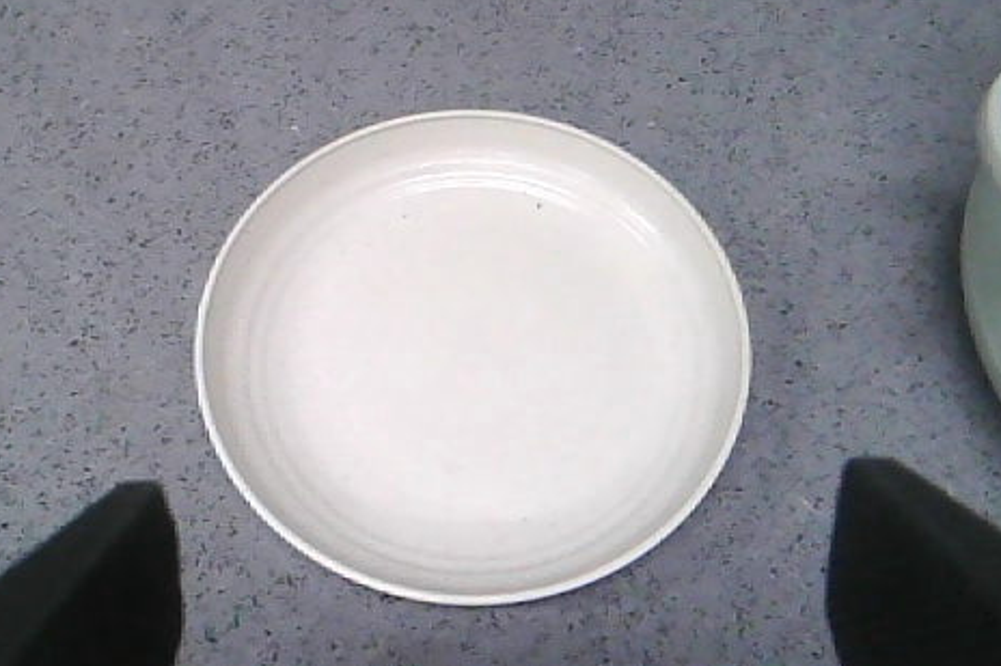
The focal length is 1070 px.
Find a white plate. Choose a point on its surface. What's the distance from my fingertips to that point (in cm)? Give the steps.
Where the fingertips would meet: pixel (505, 542), depth ≈ 12.0 cm
White plate: pixel (475, 352), depth ≈ 39.8 cm
Ahead = object depth − fingertip depth = 39.8 − 12.0 = 27.8 cm
Right of the fingertips ≈ -1.1 cm
Down from the fingertips ≈ -0.1 cm
Distance = √(ahead² + right² + down²) = √(27.8² + (-1.1)² + (-0.1)²) = 27.8 cm
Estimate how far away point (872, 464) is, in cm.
11.9
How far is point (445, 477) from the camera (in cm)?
37.2
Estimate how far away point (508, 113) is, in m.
0.434
